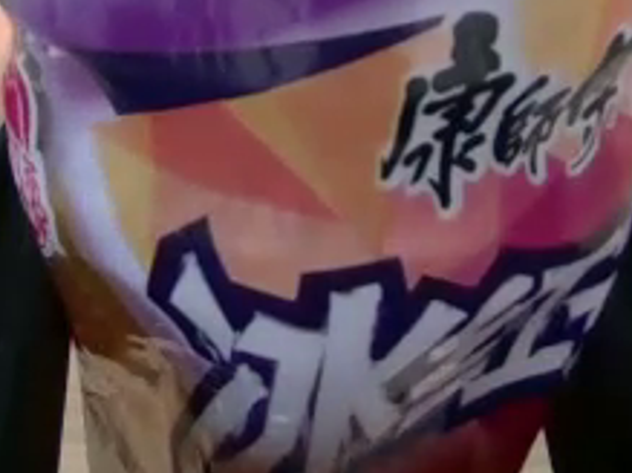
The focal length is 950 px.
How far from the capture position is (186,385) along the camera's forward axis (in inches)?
3.31

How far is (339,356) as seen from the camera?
3.13 inches

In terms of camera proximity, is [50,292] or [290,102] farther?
[50,292]

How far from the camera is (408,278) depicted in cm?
7.5

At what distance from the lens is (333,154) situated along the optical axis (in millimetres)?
68

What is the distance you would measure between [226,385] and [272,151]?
24 millimetres

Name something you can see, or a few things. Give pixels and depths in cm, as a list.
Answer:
- bottle [356,67]: 6.4 cm

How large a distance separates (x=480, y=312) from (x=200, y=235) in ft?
0.08

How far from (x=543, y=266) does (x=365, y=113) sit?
0.02 metres

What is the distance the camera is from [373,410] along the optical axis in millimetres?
84

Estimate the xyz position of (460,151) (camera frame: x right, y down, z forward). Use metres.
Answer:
(0.010, -0.006, 0.069)

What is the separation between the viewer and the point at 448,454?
9.1 centimetres

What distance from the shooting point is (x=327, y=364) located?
0.262 feet

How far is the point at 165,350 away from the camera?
0.271 ft

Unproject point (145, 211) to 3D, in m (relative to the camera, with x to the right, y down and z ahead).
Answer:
(-0.013, -0.002, 0.074)
